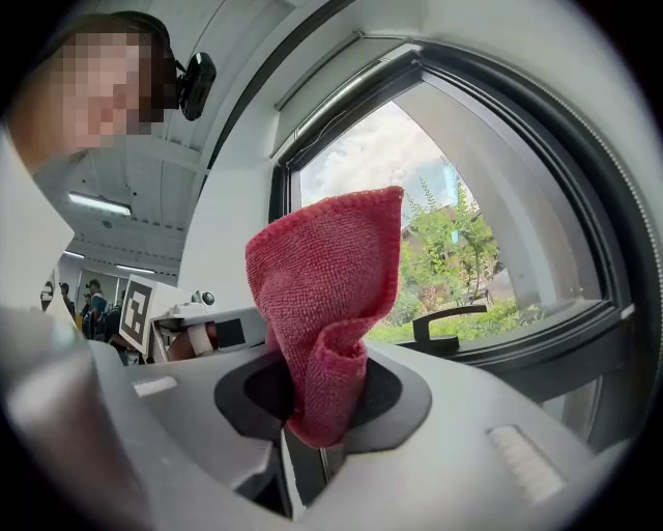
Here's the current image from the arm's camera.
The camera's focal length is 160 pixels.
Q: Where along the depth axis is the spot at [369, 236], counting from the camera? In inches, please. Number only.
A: 2.8
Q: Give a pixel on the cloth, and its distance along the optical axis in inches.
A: [323, 302], 2.6 inches
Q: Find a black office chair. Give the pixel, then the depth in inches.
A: No black office chair visible
